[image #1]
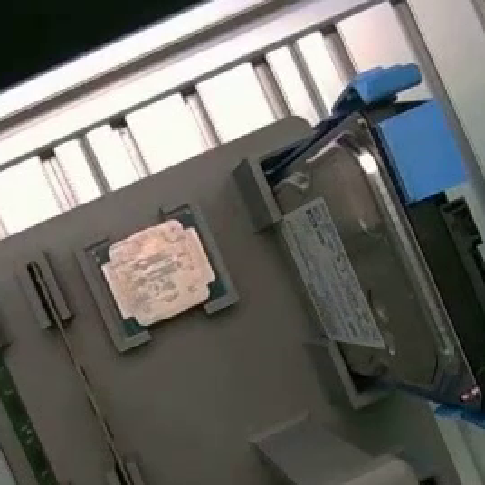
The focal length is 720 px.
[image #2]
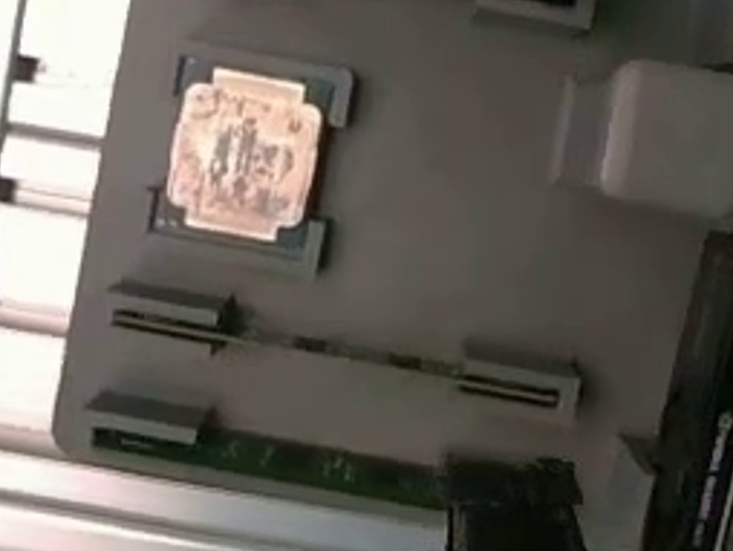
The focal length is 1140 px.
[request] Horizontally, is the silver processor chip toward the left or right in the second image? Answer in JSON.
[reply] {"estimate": "left"}
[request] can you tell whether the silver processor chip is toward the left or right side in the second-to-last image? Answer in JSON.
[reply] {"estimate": "left"}
